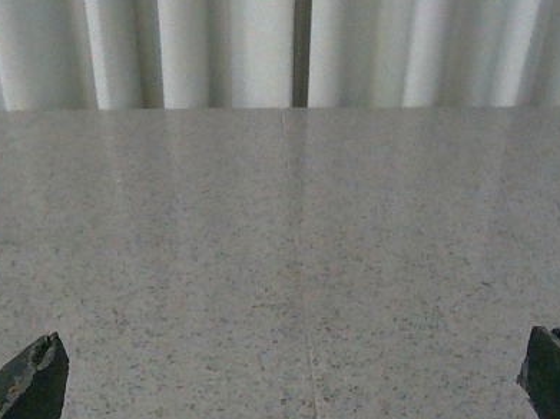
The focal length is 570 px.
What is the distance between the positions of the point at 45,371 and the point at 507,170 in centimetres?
53.6

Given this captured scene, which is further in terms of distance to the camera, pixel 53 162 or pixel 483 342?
pixel 53 162

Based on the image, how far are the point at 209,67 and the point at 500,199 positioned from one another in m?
0.378

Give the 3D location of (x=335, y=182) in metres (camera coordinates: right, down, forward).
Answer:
(0.050, -0.024, 0.524)

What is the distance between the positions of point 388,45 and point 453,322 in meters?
0.444

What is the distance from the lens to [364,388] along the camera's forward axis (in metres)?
0.307

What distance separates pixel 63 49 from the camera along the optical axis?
0.688 meters

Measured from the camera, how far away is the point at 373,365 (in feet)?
1.057

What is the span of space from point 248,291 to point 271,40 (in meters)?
0.387

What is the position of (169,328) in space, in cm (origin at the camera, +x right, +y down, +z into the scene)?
(-6.7, 7.3, 34.2)

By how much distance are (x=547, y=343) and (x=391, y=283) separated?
0.296 metres

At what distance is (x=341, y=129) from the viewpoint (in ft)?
2.103

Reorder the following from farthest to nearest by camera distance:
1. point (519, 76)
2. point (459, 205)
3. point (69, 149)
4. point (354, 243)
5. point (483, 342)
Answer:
1. point (519, 76)
2. point (69, 149)
3. point (459, 205)
4. point (354, 243)
5. point (483, 342)

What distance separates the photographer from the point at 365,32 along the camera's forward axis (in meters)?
0.700

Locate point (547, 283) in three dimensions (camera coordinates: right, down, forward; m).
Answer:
(0.180, 0.050, 0.397)

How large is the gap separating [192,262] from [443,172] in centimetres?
26.9

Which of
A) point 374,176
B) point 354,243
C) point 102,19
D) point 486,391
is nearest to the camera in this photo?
point 486,391

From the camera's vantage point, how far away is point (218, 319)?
0.351 meters

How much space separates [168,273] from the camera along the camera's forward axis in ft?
1.285

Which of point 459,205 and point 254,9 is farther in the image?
point 254,9

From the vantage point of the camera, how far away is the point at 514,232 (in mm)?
457

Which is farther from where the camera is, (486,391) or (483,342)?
(483,342)

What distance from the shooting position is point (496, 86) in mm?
741
